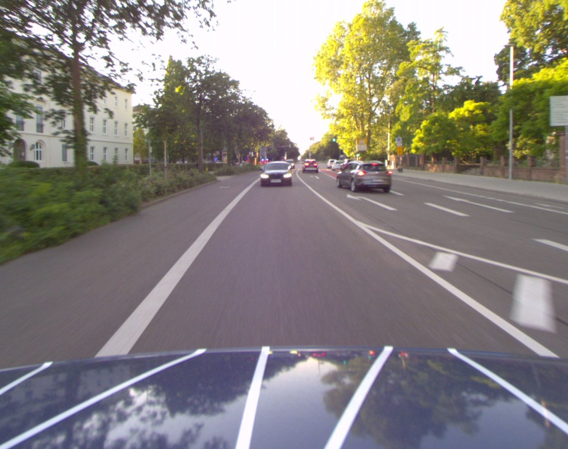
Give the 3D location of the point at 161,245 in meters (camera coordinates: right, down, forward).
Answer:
(-2.54, 0.41, 7.49)

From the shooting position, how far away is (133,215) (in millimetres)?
11523

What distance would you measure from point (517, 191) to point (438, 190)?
3457 mm

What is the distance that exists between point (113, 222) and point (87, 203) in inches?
60.0

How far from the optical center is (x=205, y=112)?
25.5 metres

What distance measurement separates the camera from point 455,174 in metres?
31.4

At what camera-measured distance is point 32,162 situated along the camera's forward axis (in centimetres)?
3005

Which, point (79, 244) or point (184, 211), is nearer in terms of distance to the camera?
point (79, 244)

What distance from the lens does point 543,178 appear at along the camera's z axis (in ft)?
70.4

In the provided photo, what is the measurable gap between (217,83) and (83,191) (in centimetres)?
1618

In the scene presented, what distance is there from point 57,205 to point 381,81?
59155 millimetres

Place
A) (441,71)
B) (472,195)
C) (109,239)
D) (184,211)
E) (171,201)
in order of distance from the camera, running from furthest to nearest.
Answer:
(441,71)
(472,195)
(171,201)
(184,211)
(109,239)

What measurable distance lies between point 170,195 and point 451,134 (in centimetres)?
2877

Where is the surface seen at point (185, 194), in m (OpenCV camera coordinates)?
(-5.14, -1.59, 18.44)

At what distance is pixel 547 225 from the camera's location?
9.56 m

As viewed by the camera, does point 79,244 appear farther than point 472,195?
No

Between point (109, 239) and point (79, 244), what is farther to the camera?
point (109, 239)

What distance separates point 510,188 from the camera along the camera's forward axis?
747 inches

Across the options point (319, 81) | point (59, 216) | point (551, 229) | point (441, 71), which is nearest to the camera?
point (59, 216)

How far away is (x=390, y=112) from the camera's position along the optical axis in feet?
206

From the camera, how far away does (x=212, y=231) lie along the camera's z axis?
348 inches

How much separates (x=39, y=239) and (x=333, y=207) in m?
8.31

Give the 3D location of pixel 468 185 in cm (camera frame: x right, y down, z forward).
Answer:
(1049, -233, 2129)
